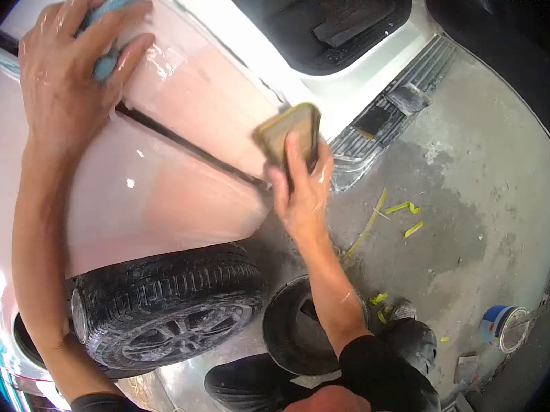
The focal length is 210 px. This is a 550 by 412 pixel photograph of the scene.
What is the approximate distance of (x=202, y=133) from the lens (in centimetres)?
21.8

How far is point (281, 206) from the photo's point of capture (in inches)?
12.17

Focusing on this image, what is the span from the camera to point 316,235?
318 mm

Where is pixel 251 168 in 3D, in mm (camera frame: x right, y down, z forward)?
(-34, -56, 305)

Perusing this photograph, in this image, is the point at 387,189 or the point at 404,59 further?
the point at 387,189

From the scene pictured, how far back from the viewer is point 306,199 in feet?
0.92

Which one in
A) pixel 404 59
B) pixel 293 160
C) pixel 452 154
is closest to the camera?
pixel 293 160

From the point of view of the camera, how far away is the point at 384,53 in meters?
0.41

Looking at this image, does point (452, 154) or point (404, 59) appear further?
point (452, 154)

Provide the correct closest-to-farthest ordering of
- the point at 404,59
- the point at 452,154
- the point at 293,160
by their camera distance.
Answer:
the point at 293,160 → the point at 404,59 → the point at 452,154

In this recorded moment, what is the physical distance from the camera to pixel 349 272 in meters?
0.78

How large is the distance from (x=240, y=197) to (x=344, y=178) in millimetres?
309

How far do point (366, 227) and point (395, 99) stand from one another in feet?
1.70

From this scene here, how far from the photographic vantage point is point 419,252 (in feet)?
2.21

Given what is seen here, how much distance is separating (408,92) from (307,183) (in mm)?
540

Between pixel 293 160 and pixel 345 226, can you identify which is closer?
pixel 293 160

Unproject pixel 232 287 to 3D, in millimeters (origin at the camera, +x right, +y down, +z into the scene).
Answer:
(-106, 205, 495)

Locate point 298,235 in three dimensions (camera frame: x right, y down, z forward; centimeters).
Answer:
(3.6, 4.4, 31.3)

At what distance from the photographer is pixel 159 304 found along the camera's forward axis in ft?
1.19

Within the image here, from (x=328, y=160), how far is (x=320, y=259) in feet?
0.51

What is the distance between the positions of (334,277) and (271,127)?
25.6 cm

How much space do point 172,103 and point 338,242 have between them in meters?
0.82

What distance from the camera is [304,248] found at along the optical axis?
322 millimetres
